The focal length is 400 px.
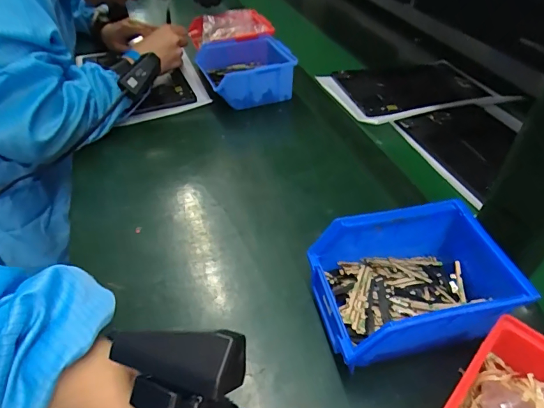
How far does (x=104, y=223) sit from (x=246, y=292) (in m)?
0.180

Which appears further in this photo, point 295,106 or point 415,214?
point 295,106

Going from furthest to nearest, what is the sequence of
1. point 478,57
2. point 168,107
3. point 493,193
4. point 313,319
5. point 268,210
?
point 478,57
point 168,107
point 268,210
point 313,319
point 493,193

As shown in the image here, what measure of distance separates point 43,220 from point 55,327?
429 mm

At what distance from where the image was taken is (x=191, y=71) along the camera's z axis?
0.753 m

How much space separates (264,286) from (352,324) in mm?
93

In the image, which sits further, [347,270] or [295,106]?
[295,106]

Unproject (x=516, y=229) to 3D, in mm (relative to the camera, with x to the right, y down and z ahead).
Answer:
(199, 21, 323)

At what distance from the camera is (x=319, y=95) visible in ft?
2.120

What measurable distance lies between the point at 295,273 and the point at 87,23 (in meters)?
0.649

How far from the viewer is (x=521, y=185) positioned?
30.3 cm

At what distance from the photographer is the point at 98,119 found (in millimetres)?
523

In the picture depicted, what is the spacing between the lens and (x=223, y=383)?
201 millimetres

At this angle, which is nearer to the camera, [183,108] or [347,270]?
[347,270]

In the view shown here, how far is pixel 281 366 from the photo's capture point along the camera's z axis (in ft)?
1.053

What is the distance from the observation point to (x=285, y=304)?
0.364 metres

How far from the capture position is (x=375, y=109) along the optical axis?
0.617m

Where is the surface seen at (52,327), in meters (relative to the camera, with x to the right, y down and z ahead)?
(-0.134, 0.075, 0.241)

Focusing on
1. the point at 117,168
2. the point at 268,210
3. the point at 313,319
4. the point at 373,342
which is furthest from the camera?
the point at 117,168

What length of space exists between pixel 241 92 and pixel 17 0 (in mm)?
283

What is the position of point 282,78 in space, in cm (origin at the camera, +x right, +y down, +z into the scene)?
(1.6, -18.9, 59.8)

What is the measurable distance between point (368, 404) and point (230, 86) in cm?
43.9

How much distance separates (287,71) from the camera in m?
0.592
